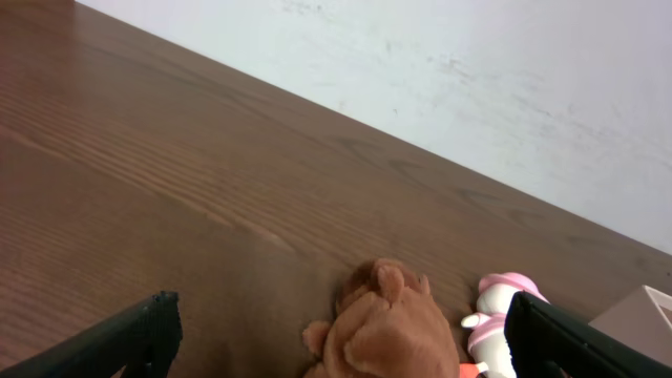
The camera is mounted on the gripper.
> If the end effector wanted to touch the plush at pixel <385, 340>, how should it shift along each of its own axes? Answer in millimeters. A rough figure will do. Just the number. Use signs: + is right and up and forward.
[26, -79, 56]
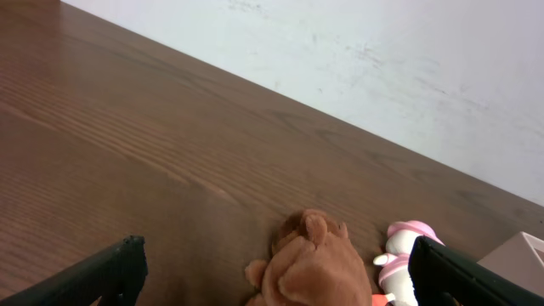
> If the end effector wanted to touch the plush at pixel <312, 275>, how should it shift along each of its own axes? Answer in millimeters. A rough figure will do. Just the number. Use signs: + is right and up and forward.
[26, -79, 56]
